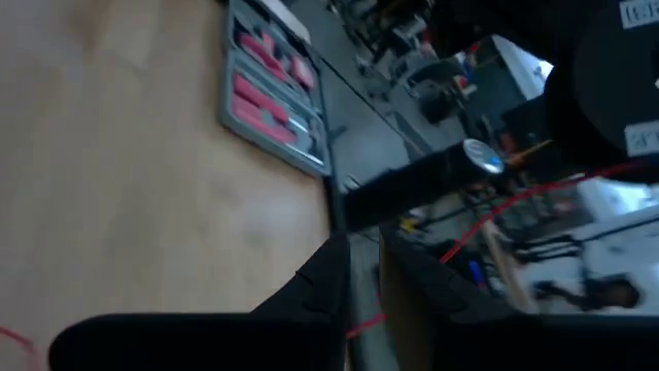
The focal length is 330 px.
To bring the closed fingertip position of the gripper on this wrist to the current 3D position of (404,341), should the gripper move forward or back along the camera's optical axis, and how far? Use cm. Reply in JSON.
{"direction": "back", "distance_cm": 3.2}

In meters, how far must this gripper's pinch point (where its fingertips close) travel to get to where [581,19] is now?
0.144

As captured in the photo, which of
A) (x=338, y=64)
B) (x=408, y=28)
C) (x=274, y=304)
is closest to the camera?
(x=274, y=304)

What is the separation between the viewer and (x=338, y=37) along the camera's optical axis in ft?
11.852

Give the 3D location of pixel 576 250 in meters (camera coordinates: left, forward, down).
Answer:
(-1.995, 2.706, 0.520)

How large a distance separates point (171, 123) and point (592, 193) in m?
5.086

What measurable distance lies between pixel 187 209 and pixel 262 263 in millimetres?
102

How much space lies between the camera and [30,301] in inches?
7.99

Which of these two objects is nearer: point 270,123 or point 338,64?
point 270,123

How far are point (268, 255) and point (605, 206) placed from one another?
4.883 m

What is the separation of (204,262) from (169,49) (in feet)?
0.818

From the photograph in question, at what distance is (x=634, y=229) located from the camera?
3463mm

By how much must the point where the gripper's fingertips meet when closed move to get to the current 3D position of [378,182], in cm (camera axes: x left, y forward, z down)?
(-13.4, 94.6, -3.3)

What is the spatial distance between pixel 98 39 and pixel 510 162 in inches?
98.61

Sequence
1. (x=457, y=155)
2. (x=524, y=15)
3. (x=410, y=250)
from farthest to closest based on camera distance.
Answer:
(x=457, y=155) > (x=524, y=15) > (x=410, y=250)

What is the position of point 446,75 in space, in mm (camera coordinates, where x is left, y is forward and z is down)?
(-1243, 3631, -1217)

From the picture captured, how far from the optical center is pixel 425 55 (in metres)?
3.441

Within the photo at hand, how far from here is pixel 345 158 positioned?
2565mm

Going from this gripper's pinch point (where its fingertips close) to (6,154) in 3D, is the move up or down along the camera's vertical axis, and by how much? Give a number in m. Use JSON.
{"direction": "up", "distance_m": 0.041}

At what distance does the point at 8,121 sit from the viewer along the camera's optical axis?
0.230 metres

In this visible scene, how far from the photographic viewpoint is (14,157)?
0.737 feet

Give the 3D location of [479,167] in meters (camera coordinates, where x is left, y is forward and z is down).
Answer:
(-0.392, 0.889, -0.053)

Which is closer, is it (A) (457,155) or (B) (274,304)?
(B) (274,304)

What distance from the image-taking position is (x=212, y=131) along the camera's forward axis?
389mm

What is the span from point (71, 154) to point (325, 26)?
11.728 ft

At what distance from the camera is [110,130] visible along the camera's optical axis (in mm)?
288
